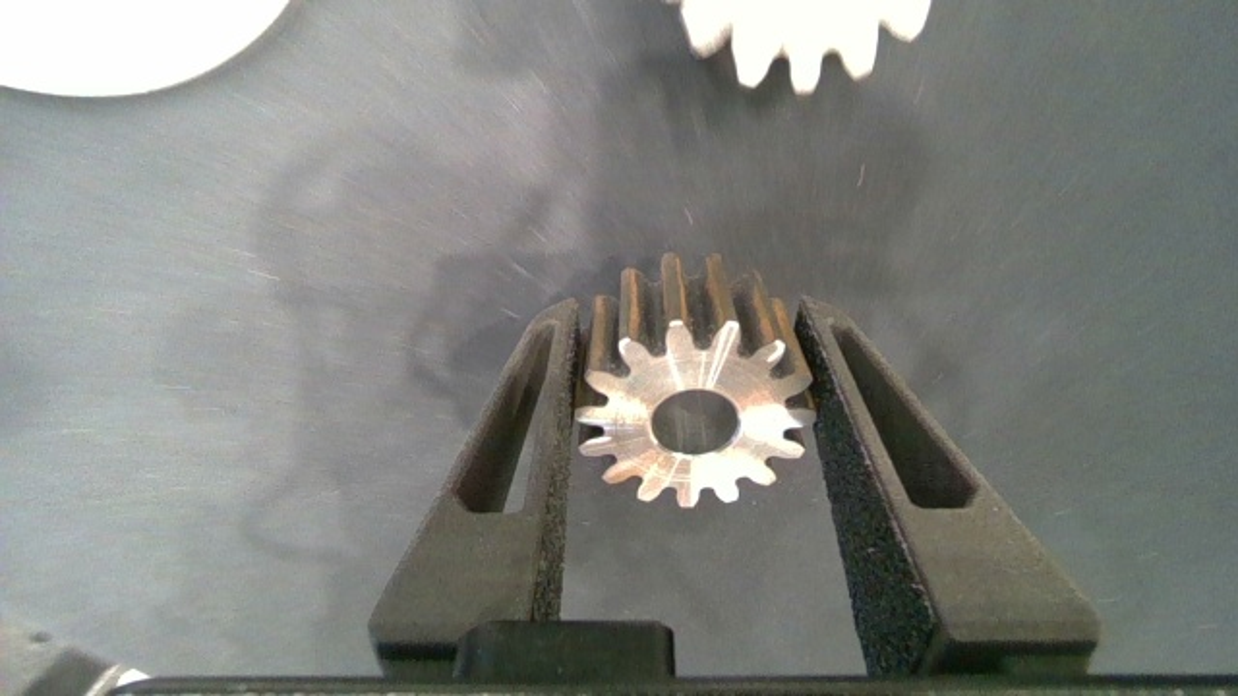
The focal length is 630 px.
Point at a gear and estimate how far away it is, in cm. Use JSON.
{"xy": [699, 368], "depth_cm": 10.0}
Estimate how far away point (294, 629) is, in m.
0.220
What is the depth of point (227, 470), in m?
0.186
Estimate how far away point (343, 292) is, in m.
0.158
